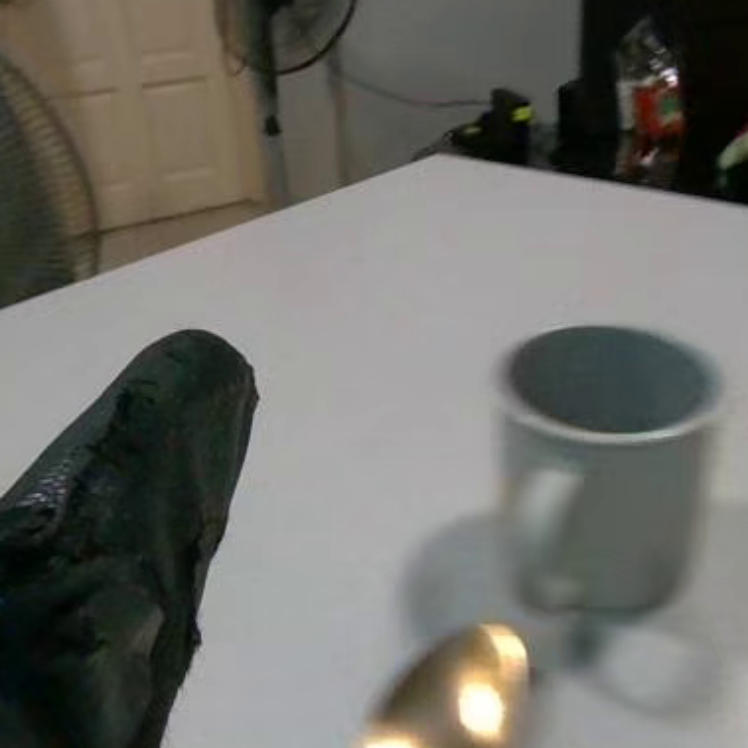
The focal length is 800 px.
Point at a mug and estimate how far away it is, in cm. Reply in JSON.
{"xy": [598, 458], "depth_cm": 26.2}
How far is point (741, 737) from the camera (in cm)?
25.1
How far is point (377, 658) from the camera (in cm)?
28.0
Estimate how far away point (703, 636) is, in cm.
28.4
